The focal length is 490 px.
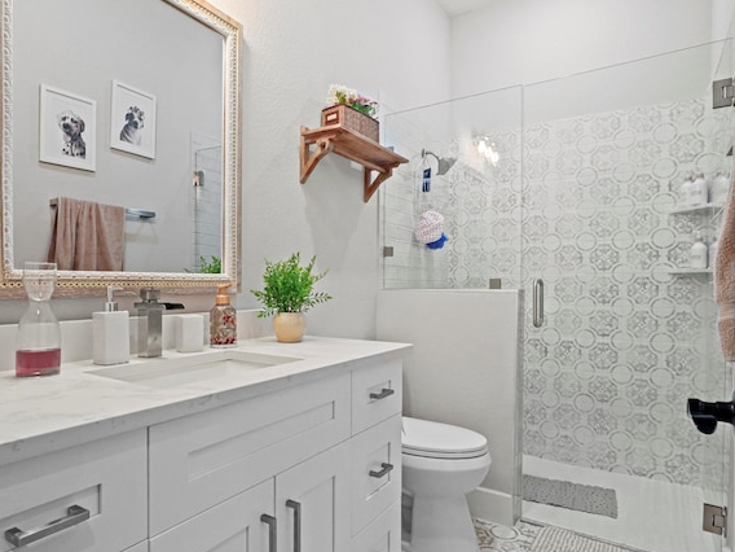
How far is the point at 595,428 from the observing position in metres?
2.42

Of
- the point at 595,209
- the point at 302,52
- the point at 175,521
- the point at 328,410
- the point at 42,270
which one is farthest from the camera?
the point at 595,209

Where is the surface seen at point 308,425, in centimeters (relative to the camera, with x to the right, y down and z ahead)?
(-14, 36, 116)

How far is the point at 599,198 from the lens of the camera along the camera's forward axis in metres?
2.39

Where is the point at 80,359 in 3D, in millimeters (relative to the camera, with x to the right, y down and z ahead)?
(-725, 211, 1214)

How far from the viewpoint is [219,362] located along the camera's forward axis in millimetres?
1433

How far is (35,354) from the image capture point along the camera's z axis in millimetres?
1013

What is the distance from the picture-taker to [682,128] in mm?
2263

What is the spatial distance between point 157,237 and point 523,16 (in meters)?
2.92

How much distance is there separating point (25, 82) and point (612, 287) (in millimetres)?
2382

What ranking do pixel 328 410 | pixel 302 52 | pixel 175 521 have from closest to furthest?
pixel 175 521
pixel 328 410
pixel 302 52

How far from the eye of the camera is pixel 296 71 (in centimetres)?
199

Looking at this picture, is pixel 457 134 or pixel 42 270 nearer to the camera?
pixel 42 270

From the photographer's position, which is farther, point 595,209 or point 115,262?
point 595,209

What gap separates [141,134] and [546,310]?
194cm

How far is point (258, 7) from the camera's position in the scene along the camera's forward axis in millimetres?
1803

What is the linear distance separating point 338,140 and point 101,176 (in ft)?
3.18

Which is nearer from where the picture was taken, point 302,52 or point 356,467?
point 356,467

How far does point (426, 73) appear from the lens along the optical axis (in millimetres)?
3155

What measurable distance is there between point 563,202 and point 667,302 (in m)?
0.66

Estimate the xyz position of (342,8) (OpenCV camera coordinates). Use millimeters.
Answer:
(-119, -1249, 2307)

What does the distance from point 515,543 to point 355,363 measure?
1.27m

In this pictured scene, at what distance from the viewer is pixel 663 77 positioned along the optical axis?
2.33 metres
